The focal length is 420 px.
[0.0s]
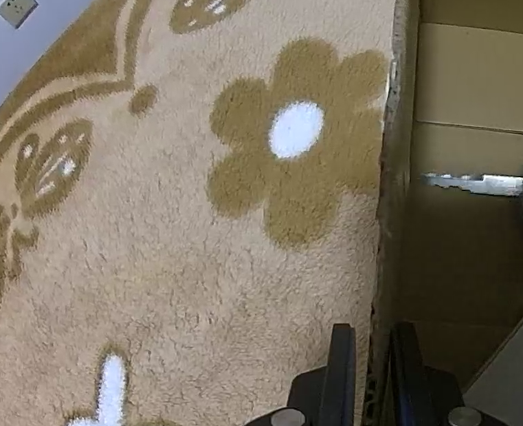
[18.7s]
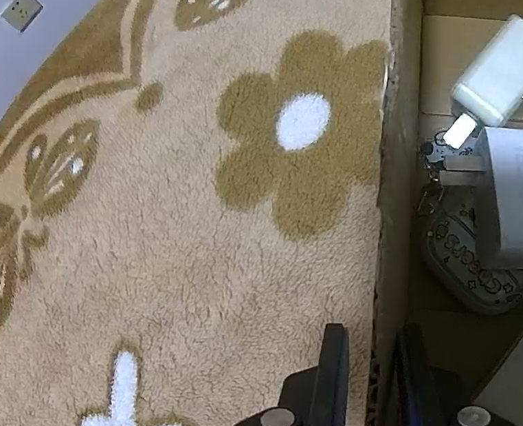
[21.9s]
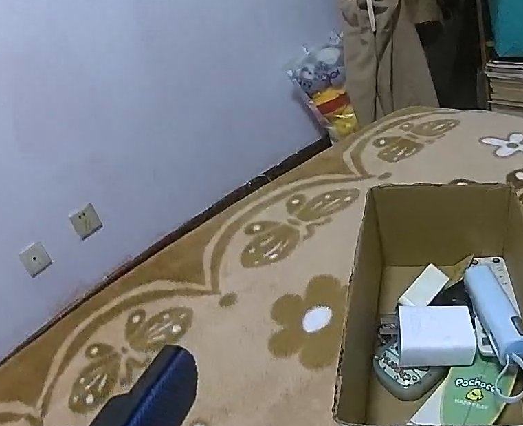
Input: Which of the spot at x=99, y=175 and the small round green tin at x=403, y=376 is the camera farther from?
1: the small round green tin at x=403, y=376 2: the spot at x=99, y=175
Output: 2
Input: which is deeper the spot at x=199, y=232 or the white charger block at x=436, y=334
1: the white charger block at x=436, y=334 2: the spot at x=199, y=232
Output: 2
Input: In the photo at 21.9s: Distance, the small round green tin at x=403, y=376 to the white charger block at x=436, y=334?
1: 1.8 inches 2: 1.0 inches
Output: 1
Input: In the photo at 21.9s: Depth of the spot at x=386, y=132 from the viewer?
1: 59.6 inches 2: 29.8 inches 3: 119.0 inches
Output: 2
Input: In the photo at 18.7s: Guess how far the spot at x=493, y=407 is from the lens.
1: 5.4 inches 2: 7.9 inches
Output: 1
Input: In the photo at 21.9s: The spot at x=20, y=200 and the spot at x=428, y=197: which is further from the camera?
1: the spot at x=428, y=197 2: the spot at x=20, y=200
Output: 2
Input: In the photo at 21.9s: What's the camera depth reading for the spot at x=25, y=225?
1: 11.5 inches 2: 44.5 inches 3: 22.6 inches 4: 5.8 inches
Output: 2
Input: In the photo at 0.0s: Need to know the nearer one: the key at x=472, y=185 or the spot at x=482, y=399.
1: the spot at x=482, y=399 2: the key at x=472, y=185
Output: 1
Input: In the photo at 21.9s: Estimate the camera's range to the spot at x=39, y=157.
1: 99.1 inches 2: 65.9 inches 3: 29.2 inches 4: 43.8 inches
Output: 4
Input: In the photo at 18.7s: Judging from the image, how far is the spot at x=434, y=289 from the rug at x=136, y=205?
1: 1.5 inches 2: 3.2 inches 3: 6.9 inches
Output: 3
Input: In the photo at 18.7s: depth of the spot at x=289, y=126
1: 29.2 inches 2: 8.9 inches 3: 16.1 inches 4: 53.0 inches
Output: 2
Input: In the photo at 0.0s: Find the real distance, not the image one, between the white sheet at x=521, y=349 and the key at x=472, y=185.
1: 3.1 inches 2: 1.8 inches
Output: 1
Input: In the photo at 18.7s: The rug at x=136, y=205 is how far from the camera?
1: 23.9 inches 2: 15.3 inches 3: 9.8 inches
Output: 3
